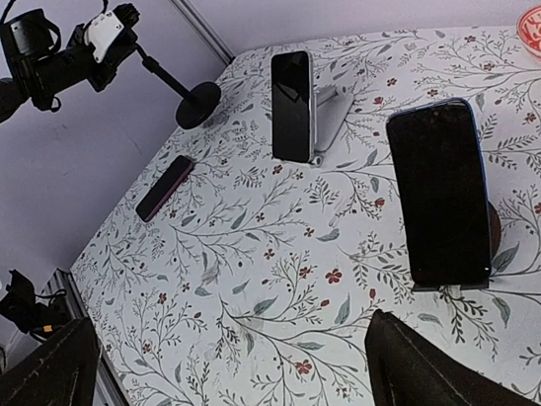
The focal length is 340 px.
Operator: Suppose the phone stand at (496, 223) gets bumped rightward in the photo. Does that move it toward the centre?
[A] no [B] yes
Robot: A
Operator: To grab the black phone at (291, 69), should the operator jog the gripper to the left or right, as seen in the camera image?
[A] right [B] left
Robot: A
